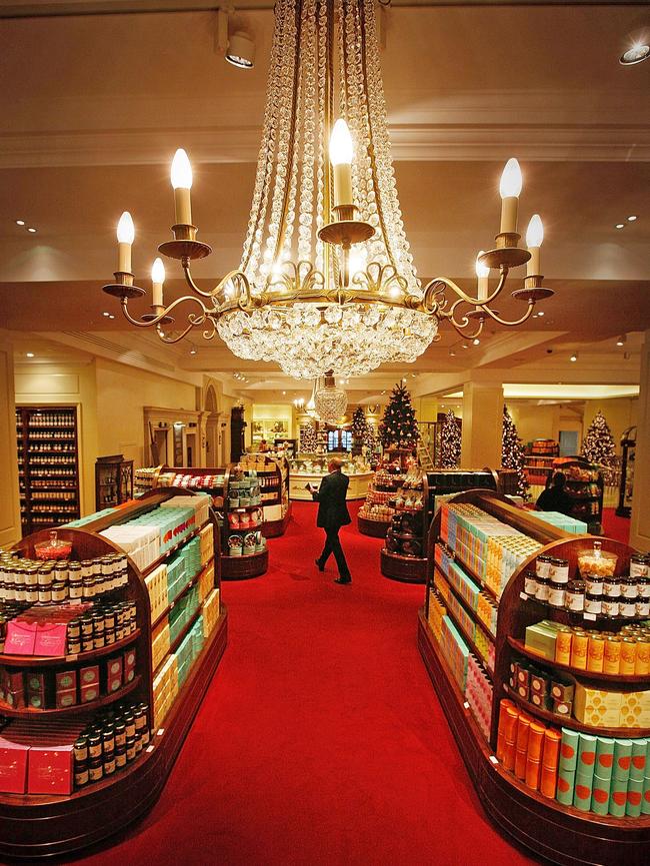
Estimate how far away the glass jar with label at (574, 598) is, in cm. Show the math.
Edge pixels: (577, 580), (574, 613)
True size ≈ 16.9 cm
Size in pixels = sqrt((577 - 574)^2 + (613 - 580)^2) = 33 px
Focal length ≈ 440 px
Depth = focal length * true size / size in pixels = 440 * 16.9 / 33 = 225.3 cm
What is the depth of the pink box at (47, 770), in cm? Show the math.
Edge pixels: (50, 746), (50, 795)
True size ≈ 24.9 cm
Size in pixels = 795 - 746 = 49 px
Depth = focal length * true size / size in pixels = 440 * 24.9 / 49 = 223.6 cm
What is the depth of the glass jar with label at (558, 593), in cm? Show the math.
Edge pixels: (557, 583), (557, 607)
True size ≈ 12.6 cm
Size in pixels = 607 - 583 = 24 px
Depth = focal length * true size / size in pixels = 440 * 12.6 / 24 = 231.0 cm
